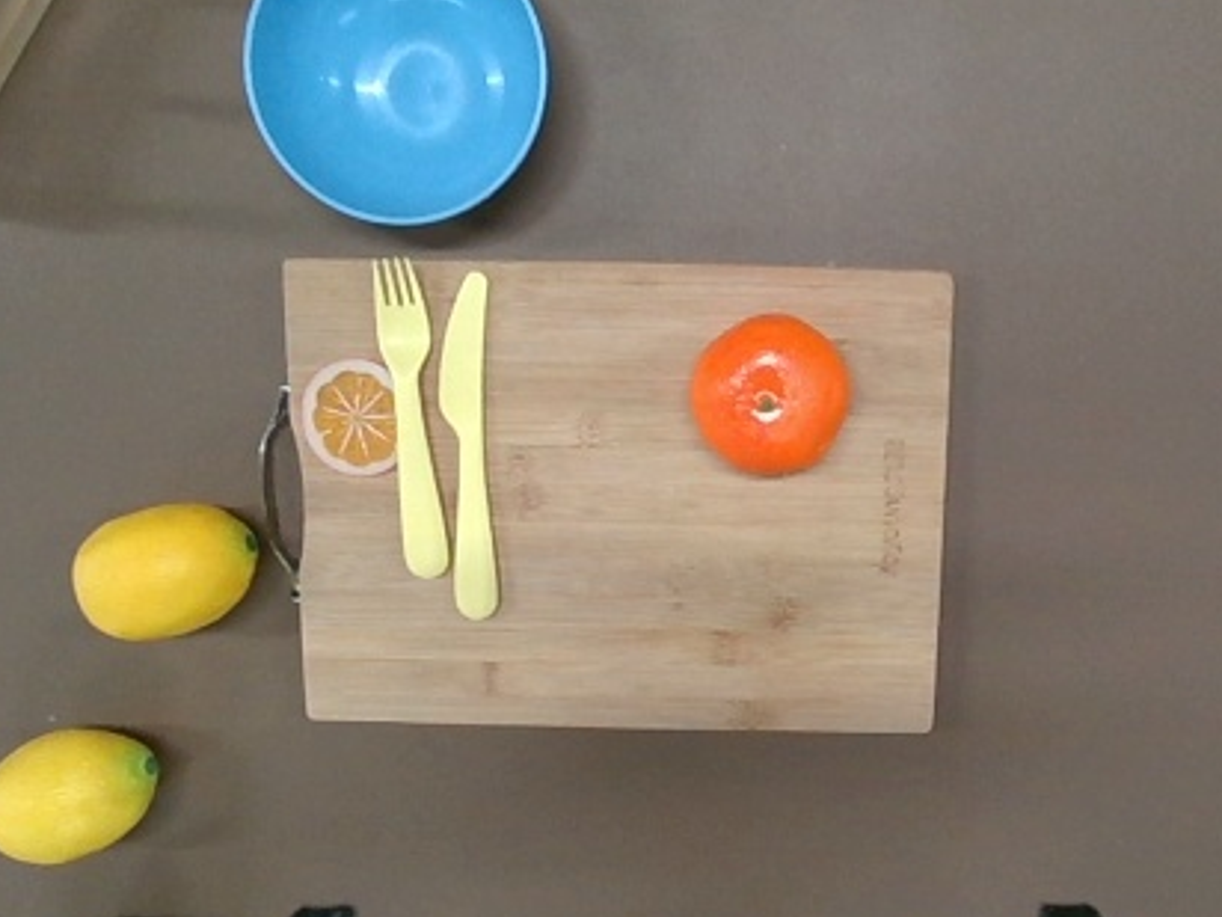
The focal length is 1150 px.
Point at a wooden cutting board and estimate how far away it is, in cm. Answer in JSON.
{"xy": [683, 595], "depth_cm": 58.9}
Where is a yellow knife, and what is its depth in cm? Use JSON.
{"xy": [464, 336], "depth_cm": 56.3}
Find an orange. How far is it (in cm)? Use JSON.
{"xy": [775, 378], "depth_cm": 51.7}
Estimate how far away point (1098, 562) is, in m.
0.602
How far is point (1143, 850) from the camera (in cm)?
62.8
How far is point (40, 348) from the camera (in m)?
0.577
